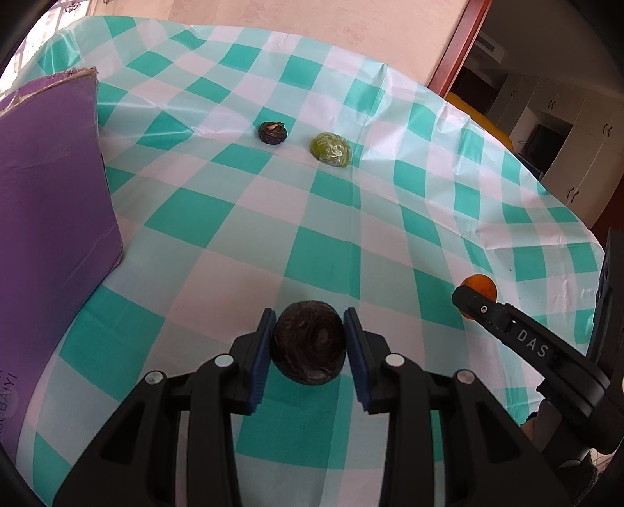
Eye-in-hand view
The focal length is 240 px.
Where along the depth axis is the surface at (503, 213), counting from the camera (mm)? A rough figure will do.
331 millimeters.
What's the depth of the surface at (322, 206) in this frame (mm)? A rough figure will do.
233 millimeters.
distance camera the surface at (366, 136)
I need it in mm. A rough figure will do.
344 millimeters.
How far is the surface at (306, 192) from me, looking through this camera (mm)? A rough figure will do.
240 millimeters.
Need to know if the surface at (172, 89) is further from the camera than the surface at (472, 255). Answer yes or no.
No.
